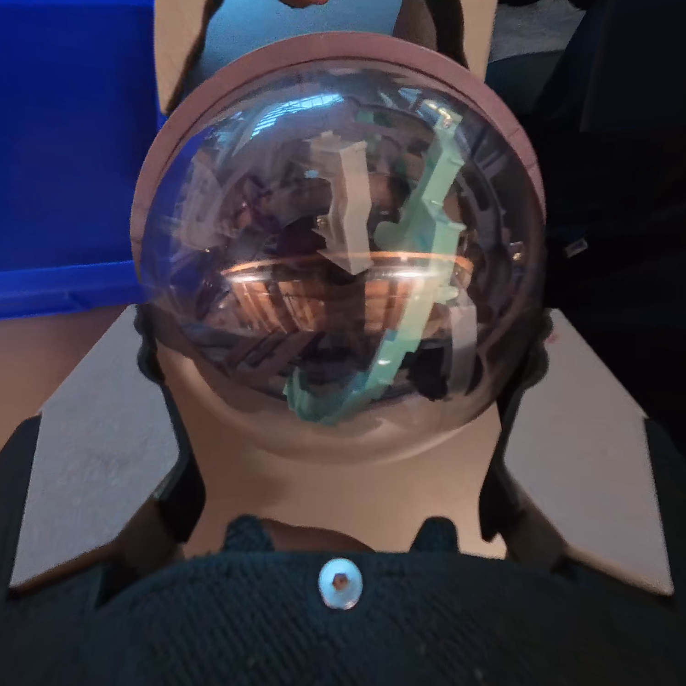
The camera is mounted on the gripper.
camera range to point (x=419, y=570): 53 mm
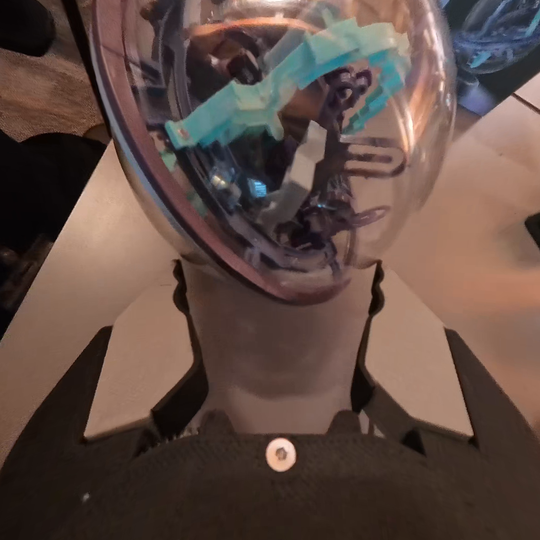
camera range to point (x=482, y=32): 305 mm
